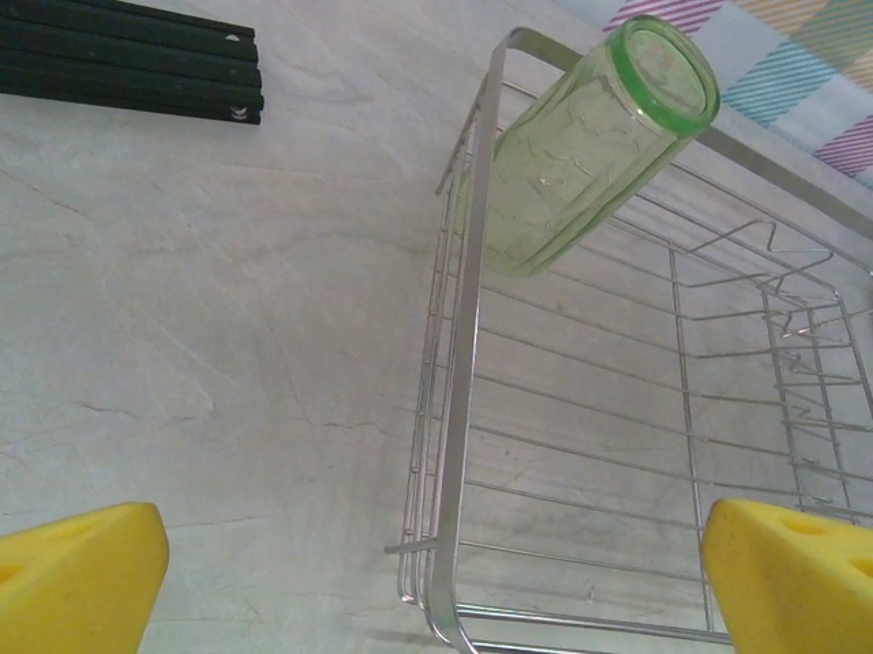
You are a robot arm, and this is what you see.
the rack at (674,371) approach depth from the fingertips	29 centimetres
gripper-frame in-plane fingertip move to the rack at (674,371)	19 centimetres right, then 14 centimetres down
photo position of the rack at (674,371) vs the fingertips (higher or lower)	higher
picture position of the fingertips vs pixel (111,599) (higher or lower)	higher
